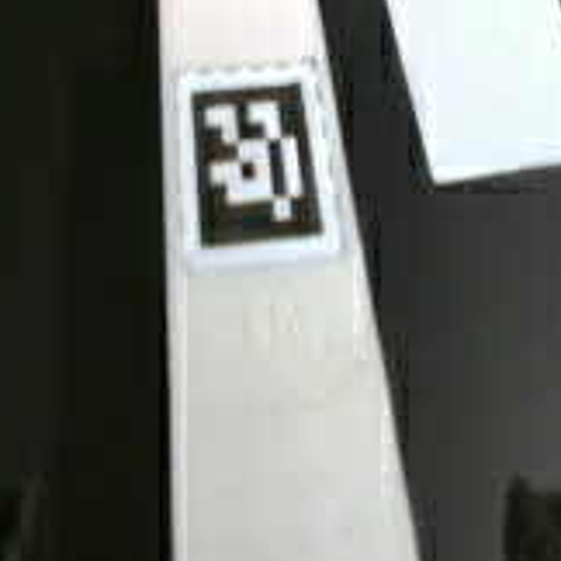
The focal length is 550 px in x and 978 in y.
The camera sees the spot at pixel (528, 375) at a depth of 0.120 m.
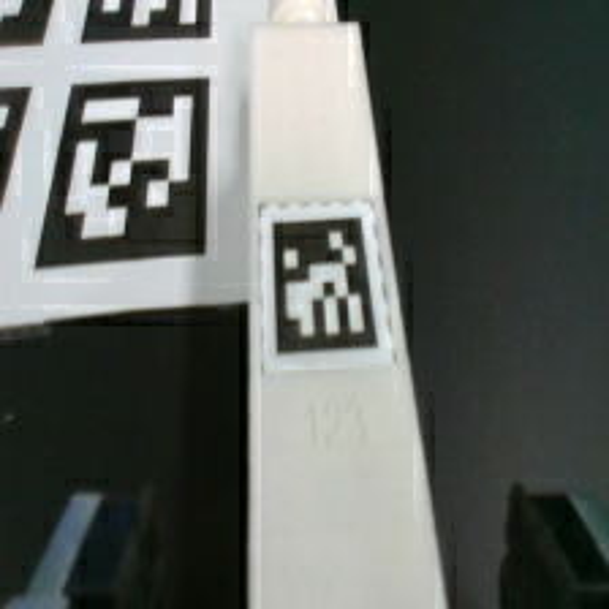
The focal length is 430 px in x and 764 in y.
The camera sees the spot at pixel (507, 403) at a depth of 0.114 m.
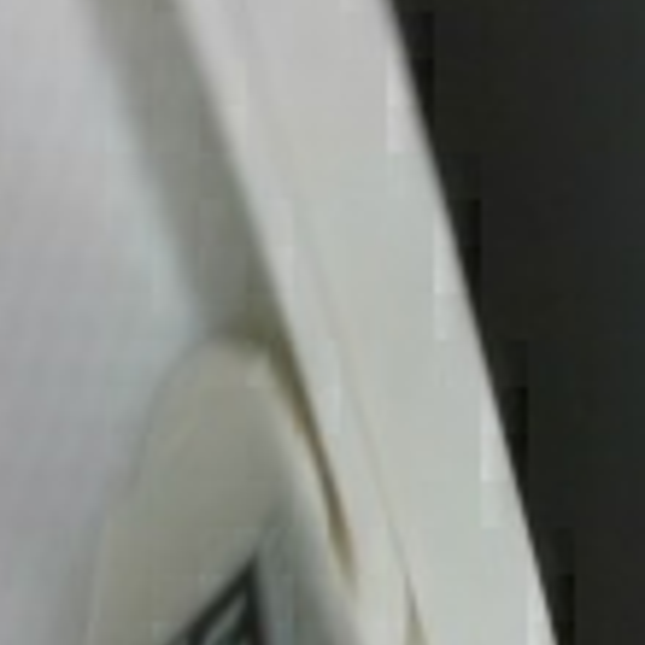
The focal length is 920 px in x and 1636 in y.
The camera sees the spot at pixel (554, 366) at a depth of 0.185 m.
